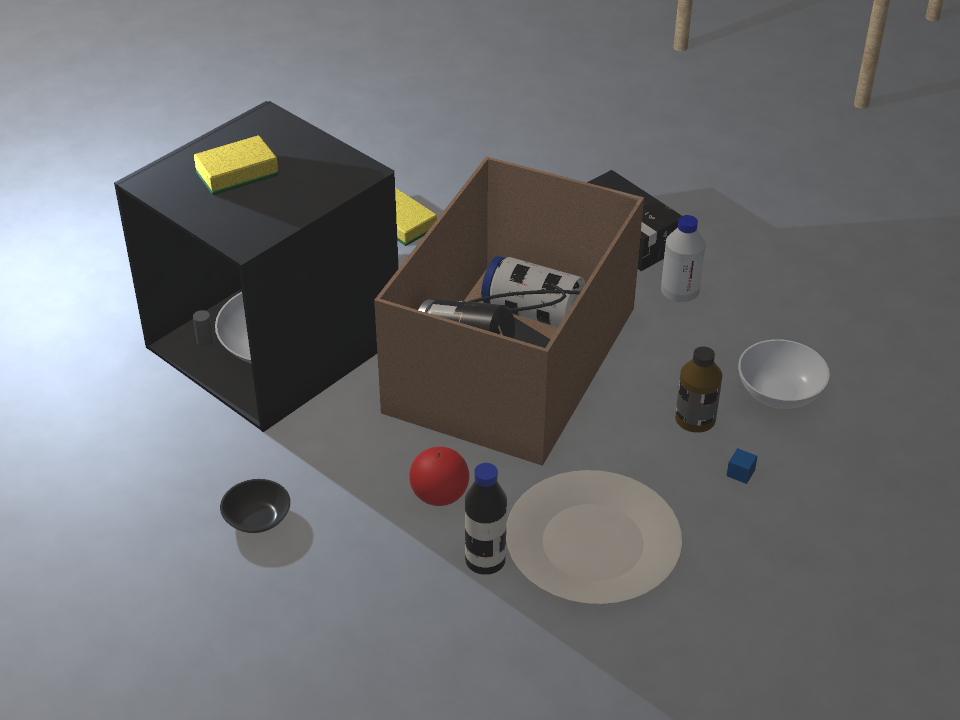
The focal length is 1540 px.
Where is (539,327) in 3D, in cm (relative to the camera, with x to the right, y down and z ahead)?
(9.4, -5.1, 243.1)

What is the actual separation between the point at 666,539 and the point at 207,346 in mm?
782

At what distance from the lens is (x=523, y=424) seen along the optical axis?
217.5 centimetres

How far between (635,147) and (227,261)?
80.6 centimetres

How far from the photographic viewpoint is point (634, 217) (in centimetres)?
230.1

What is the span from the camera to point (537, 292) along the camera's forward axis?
236.4cm

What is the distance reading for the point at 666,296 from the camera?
2489mm

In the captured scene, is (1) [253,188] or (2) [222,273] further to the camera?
(2) [222,273]

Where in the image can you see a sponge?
(236,165)

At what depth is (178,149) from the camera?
2247 millimetres

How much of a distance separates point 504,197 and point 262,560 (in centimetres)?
71.2

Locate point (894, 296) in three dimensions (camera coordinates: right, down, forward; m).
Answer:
(0.669, -0.103, 2.493)

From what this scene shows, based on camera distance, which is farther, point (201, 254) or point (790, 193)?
point (790, 193)

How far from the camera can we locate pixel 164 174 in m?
2.20

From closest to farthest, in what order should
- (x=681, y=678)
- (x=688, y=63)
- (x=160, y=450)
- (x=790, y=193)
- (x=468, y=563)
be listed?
1. (x=681, y=678)
2. (x=468, y=563)
3. (x=160, y=450)
4. (x=790, y=193)
5. (x=688, y=63)

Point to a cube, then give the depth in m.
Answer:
[741,466], 2.171 m

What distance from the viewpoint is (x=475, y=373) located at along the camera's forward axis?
7.055 ft

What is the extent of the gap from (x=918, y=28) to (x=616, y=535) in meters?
1.52

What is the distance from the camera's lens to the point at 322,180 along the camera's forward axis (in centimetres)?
219.2
